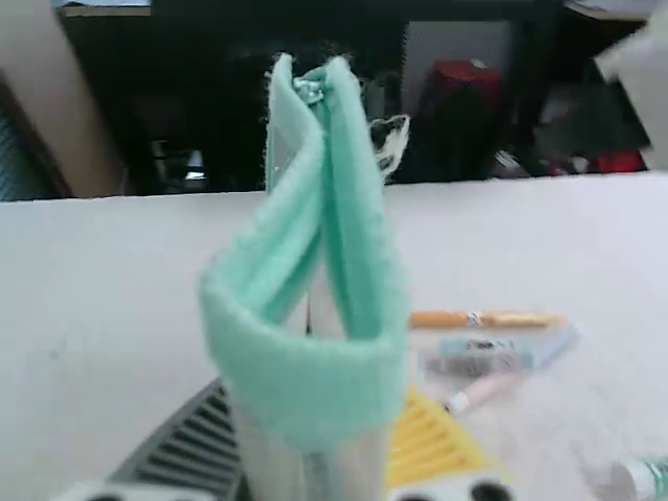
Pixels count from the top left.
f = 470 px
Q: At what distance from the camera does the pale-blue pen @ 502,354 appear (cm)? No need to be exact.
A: approx. 30cm
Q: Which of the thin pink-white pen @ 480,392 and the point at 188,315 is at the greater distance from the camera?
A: the point at 188,315
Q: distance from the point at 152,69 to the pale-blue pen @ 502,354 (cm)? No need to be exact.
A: approx. 146cm
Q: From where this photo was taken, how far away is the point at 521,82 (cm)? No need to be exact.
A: approx. 59cm
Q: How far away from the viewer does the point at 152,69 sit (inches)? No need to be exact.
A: approx. 57in
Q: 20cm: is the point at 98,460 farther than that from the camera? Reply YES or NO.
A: YES
